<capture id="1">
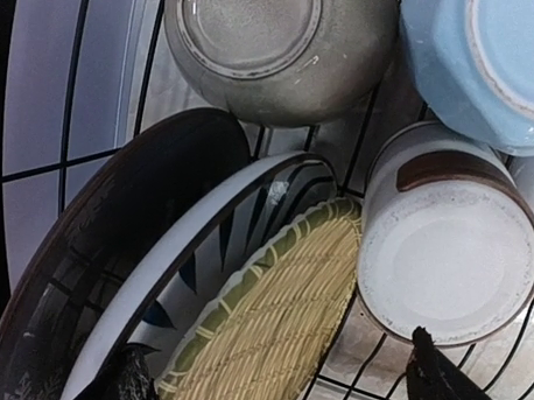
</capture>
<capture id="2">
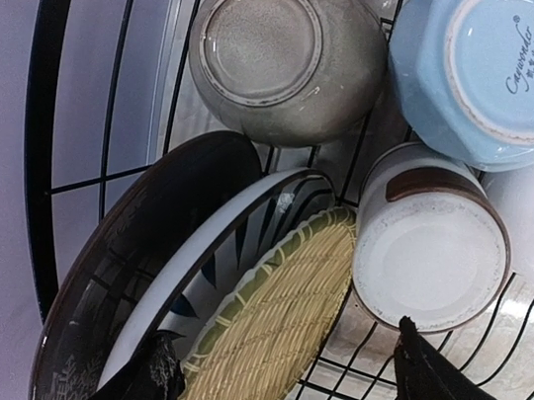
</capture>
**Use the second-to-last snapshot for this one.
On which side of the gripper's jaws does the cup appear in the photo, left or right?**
Right

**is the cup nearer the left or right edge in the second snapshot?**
Right

